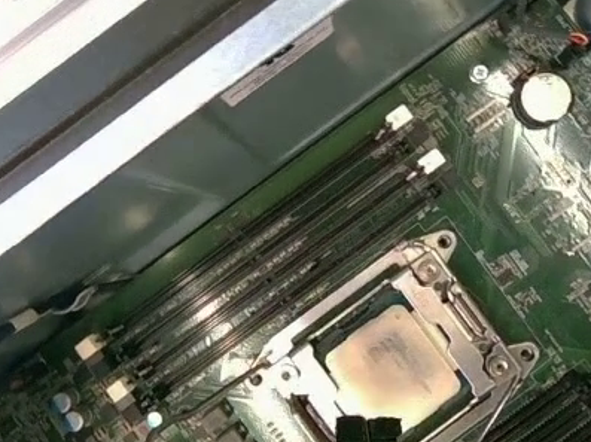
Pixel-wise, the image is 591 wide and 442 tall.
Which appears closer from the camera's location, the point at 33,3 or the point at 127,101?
the point at 127,101

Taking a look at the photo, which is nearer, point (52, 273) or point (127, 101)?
point (127, 101)

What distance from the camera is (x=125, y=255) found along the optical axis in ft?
0.713

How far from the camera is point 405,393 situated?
227 millimetres

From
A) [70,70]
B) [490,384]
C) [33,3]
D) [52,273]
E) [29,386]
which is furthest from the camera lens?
[33,3]

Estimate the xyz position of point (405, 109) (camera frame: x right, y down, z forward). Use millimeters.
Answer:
(41, -42, 219)

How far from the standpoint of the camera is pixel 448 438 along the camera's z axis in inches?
9.09

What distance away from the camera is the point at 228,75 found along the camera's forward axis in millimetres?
93

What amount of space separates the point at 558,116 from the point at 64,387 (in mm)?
227

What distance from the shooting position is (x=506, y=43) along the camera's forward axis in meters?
0.234

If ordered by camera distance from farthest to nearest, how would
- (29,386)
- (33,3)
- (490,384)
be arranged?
(33,3)
(29,386)
(490,384)

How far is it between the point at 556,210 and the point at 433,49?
0.081m

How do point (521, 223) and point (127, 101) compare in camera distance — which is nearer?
point (127, 101)

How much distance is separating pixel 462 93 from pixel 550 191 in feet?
0.174

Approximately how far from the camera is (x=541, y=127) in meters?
0.232

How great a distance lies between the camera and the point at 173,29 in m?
0.092

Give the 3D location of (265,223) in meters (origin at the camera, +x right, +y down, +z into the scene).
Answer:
(-0.012, 0.001, 0.239)

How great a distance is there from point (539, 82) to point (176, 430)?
20.2 cm

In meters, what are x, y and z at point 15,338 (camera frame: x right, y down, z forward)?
(-0.100, 0.042, 0.218)

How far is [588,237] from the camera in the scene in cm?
23.0

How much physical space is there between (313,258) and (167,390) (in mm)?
79

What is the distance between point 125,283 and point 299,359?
0.077 m

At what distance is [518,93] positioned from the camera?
23.1cm
